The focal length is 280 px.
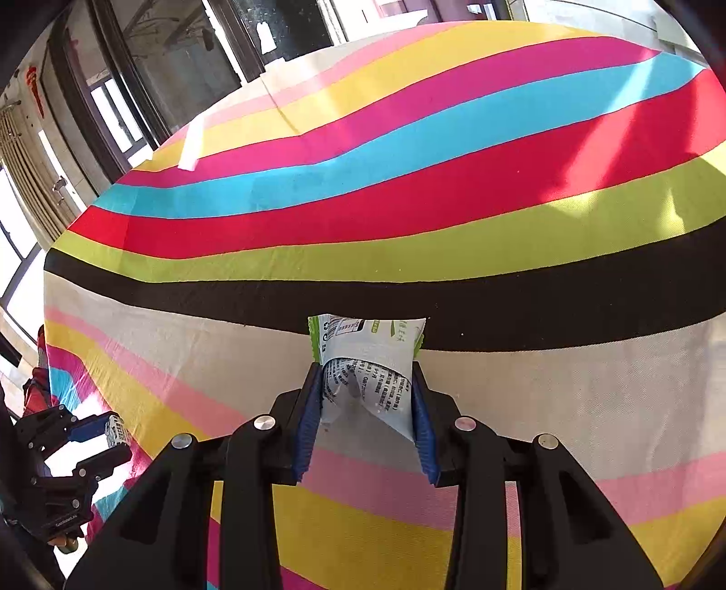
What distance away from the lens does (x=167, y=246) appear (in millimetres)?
341

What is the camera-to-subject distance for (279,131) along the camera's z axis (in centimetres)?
29.4

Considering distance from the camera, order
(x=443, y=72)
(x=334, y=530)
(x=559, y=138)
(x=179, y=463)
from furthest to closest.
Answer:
(x=443, y=72) → (x=559, y=138) → (x=334, y=530) → (x=179, y=463)

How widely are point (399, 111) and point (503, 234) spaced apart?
17.0 centimetres

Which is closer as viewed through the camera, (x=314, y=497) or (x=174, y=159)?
(x=314, y=497)

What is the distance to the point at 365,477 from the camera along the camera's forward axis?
10.5cm

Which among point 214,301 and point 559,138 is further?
point 214,301

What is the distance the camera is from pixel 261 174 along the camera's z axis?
0.318 m

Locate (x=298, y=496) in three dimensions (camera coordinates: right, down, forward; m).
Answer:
(-0.032, 0.091, 0.105)

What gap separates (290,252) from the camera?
0.235 metres

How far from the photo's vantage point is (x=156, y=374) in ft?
0.626

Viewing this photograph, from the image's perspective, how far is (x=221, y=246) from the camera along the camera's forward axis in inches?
11.66

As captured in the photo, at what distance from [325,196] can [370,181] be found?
5.3 centimetres

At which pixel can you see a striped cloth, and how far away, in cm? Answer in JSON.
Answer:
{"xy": [408, 204], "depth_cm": 20.8}

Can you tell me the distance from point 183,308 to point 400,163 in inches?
10.00

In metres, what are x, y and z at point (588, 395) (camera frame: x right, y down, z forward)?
(0.097, 0.041, 0.088)

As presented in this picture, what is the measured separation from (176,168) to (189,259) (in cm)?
20.9

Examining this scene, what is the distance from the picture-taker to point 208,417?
0.148 m
